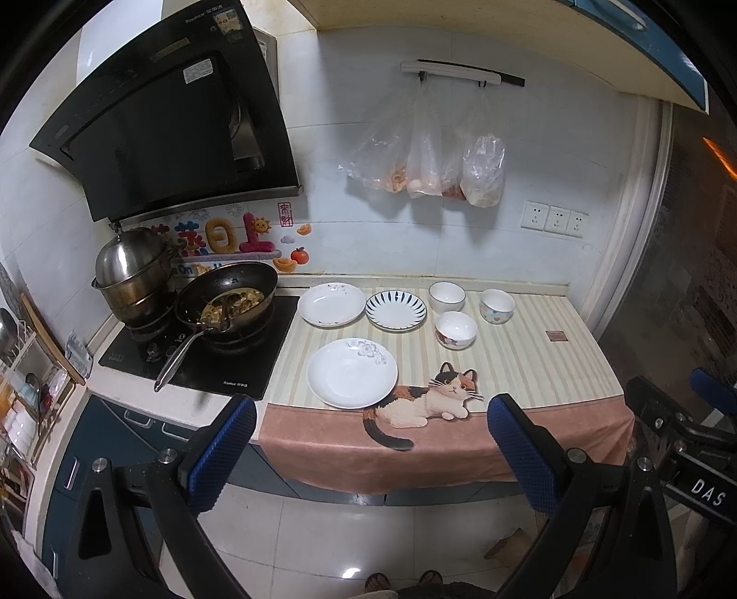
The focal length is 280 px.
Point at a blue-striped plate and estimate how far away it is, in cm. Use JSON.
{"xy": [395, 310], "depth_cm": 84.2}
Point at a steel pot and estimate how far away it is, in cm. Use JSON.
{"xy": [131, 276], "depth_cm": 60.7}
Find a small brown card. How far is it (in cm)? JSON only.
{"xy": [556, 335], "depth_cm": 73.7}
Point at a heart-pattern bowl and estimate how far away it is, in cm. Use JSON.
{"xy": [497, 305], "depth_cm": 80.6}
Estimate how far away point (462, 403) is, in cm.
57.9
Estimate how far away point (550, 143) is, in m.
0.577
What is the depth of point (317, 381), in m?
0.635
